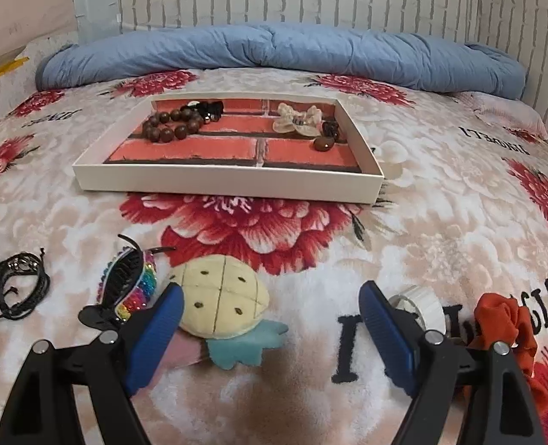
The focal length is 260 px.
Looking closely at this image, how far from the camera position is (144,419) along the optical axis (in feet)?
0.34

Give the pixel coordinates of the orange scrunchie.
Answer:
(505, 331)

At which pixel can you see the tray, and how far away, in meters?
(227,183), 0.238 meters

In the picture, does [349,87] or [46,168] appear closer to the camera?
[46,168]

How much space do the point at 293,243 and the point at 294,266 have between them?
0.02m

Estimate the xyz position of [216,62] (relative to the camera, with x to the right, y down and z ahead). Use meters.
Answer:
(-0.176, -0.493, 0.693)

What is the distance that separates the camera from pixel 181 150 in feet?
1.01

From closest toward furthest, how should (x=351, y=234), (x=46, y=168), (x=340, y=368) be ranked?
1. (x=340, y=368)
2. (x=351, y=234)
3. (x=46, y=168)

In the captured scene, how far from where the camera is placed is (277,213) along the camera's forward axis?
0.24 metres

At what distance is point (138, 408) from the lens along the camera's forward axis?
10.8 centimetres

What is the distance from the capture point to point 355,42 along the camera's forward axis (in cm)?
66.6

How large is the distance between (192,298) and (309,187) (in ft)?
0.50

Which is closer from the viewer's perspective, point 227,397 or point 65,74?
point 227,397

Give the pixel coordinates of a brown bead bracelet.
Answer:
(173, 125)

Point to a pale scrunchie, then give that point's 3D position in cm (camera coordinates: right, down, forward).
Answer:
(297, 119), at (3.3, -14.3, 34.6)

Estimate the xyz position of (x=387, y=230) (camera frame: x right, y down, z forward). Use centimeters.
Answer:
(10.6, 0.8, 23.0)

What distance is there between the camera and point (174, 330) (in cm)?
9.7

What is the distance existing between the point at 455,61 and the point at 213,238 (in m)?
0.93

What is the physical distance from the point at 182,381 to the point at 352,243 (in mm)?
167

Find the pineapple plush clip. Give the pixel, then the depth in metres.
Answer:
[225, 307], 0.131 metres

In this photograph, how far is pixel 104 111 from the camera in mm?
443

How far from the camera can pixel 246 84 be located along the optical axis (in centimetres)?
55.3
